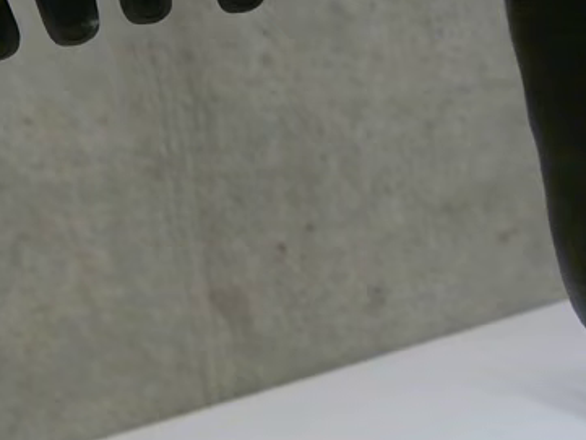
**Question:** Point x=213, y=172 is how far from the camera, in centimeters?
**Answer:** 65.9 centimeters

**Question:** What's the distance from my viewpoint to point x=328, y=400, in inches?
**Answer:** 25.8 inches

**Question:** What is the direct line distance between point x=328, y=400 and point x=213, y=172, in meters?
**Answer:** 0.262 meters

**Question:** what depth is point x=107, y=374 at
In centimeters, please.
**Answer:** 62.5 centimeters

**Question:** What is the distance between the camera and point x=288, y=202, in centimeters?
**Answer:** 69.7 centimeters

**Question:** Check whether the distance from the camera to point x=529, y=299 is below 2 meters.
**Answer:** yep

